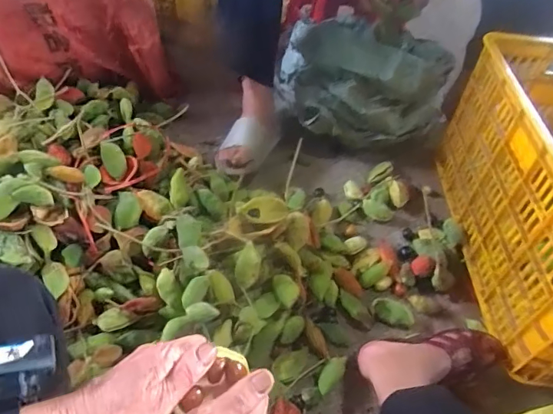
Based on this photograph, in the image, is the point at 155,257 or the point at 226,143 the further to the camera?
the point at 226,143

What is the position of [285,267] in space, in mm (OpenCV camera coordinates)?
(17, 114, 840)

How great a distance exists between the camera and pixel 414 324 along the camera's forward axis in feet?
2.715

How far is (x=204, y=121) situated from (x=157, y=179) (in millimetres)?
359

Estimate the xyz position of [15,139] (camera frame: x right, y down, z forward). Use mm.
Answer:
(-557, -144, 949)

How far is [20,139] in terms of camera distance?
0.975 meters

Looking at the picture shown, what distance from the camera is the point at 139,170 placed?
93.6 cm

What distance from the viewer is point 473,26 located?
1267mm

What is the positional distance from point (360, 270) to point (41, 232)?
59.3cm

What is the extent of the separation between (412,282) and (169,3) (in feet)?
3.769

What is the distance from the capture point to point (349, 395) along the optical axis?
2.458 feet

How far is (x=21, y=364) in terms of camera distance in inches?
12.94

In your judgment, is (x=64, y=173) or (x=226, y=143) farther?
(x=226, y=143)

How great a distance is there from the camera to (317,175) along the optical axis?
111.7 centimetres

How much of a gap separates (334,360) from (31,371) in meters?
0.531

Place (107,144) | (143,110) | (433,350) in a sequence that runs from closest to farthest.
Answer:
1. (433,350)
2. (107,144)
3. (143,110)

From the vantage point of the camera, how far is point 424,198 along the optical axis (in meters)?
1.015

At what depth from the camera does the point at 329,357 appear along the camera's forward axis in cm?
76.0

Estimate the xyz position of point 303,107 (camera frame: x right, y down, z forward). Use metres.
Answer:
(0.066, -0.241, 1.077)

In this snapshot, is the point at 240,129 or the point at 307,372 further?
the point at 240,129

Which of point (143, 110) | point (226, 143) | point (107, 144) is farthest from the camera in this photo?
point (143, 110)

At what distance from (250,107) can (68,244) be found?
516 mm

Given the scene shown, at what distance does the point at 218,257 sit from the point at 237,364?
42.3 centimetres
